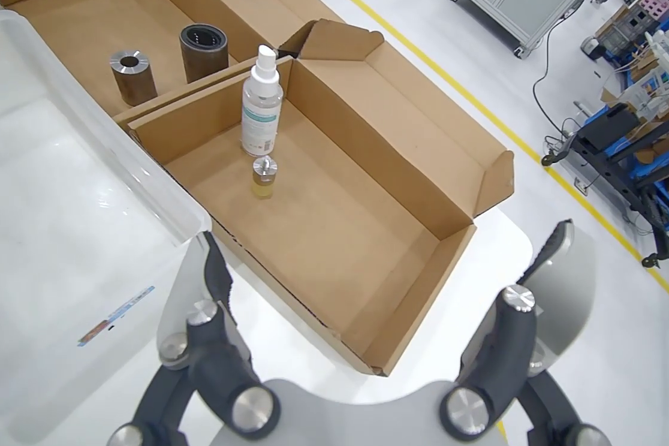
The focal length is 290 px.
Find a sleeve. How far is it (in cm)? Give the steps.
Position in the image: (204, 52)
Opposite edges: (181, 55), (227, 47)
Span in the image = sqrt((227 - 181)**2 + (55 - 47)**2) = 47 px
True span ~ 5.1 cm
Distance = focal length * true span / span in the image = 290 * 5.1 / 47 = 31.5 cm
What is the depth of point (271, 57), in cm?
25.7
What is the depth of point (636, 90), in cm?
230.1
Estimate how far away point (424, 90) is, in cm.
54.0
